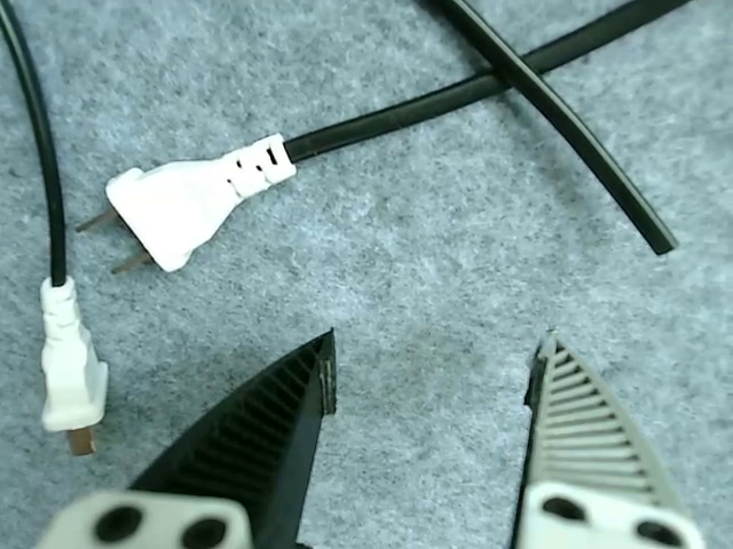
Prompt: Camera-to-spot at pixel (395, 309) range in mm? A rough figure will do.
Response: 138

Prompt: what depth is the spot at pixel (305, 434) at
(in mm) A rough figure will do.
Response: 105

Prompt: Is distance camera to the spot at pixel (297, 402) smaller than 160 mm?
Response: Yes

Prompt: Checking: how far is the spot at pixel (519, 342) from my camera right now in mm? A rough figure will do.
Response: 144

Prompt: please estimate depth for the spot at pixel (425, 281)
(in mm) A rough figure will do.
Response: 133

